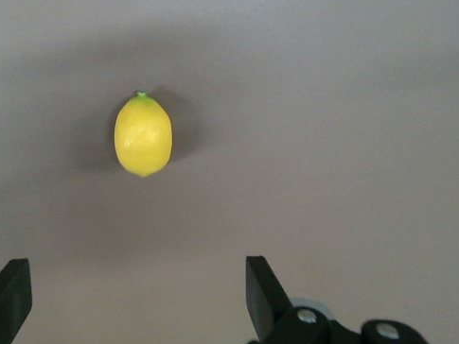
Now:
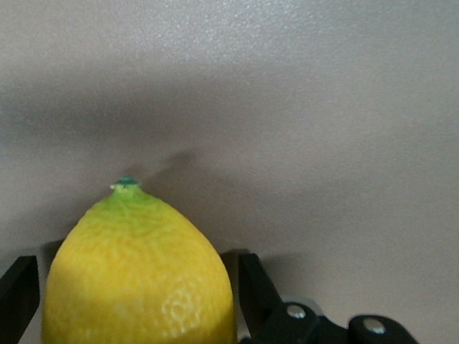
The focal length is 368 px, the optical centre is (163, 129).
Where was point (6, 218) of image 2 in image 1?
[103, 94]
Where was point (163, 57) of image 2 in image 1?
[160, 44]
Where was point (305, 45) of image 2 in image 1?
[206, 44]
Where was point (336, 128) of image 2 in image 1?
[215, 71]
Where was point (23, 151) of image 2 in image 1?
[111, 71]
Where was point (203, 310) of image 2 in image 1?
[165, 118]
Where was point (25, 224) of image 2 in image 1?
[109, 97]
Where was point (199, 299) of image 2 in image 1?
[164, 115]
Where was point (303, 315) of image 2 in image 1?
on the gripper
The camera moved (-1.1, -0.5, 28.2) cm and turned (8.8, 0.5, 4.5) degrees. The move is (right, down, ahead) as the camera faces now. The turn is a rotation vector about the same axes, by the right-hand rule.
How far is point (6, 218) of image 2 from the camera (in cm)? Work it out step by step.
In image 1: (103, 94)
Lens distortion: small
With the camera's turn undone = (103, 94) rotated by (-8.8, -0.5, -4.5) degrees = (99, 156)
Shift in x = 99 - 6 = 93 px
Pixels from centre = 99 - 163 = -64 px
Depth = (focal length × move right - pixels from centre × move ahead) / shift = (368 × (-1.1) - (-64) × 28.2) / 93 = (-404.8 - (-1804.8)) / 93 = 1400 / 93 = 15.1 cm
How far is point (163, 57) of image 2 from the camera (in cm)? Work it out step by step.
In image 1: (160, 44)
Lens distortion: small
With the camera's turn undone = (160, 44) rotated by (-8.8, -0.5, -4.5) degrees = (153, 102)
Shift in y = 102 - 57 = 45 px
Pixels from centre = 102 - 129 = -27 px
Depth = (focal length × move down - pixels from centre × move ahead) / shift = (368 × (-0.5) - (-27) × 28.2) / 45 = (-184 - (-761.4)) / 45 = 577.4 / 45 = 12.8 cm
